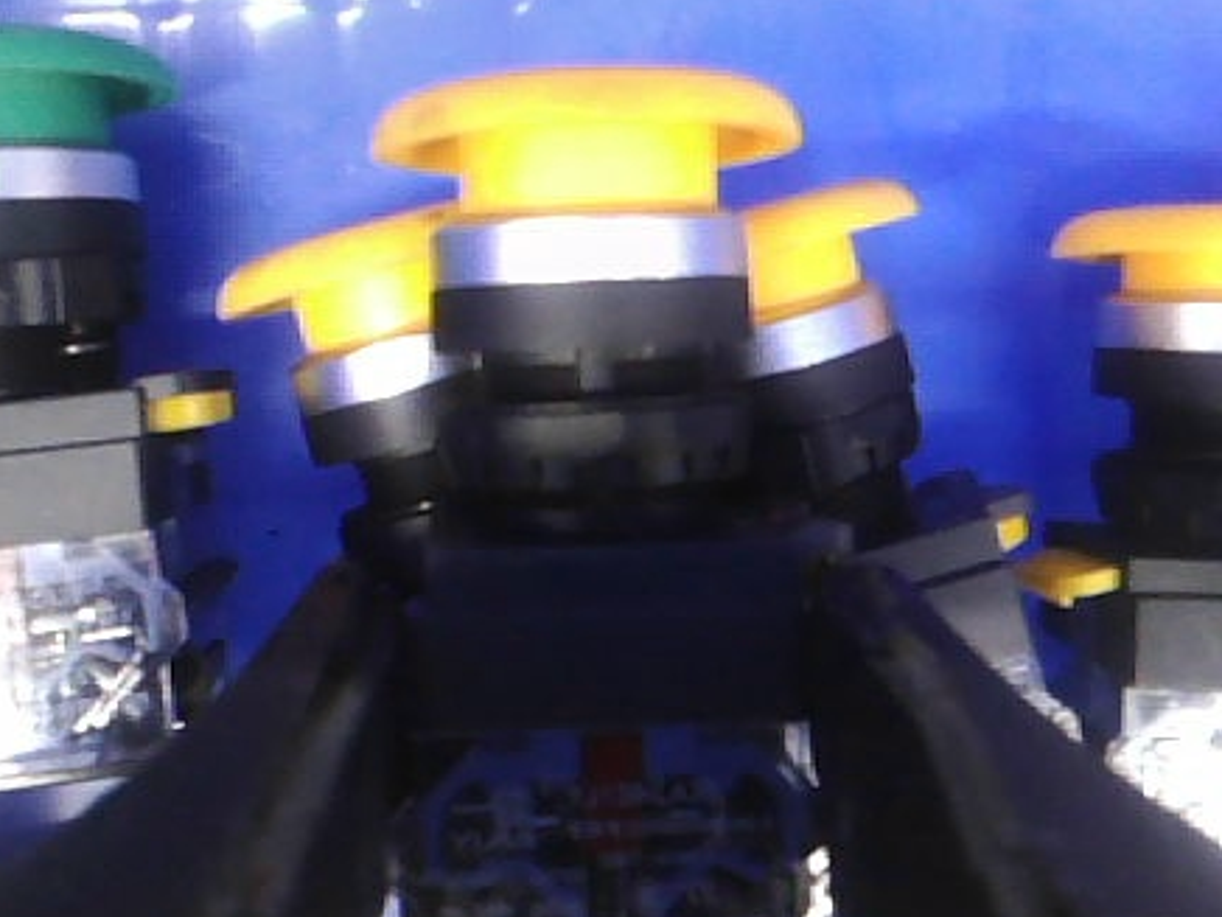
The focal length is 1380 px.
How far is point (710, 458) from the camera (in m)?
0.12
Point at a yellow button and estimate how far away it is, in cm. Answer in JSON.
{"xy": [601, 136], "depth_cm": 11.3}
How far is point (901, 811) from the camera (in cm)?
8.9
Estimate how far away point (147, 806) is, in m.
0.08
